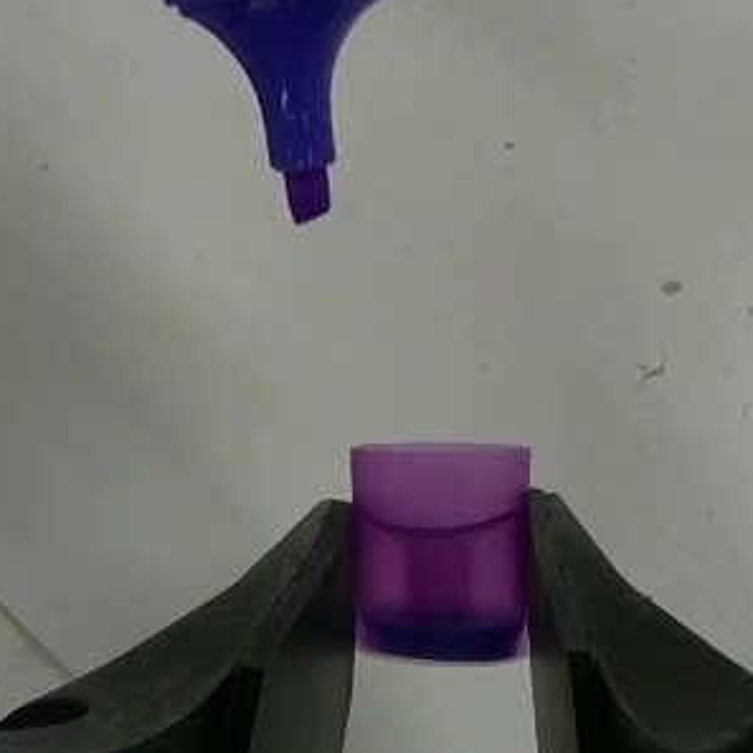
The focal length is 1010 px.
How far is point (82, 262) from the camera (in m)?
0.337
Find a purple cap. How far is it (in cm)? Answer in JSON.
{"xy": [442, 521], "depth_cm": 14.0}
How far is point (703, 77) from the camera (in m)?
0.319
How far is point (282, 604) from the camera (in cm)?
10.1
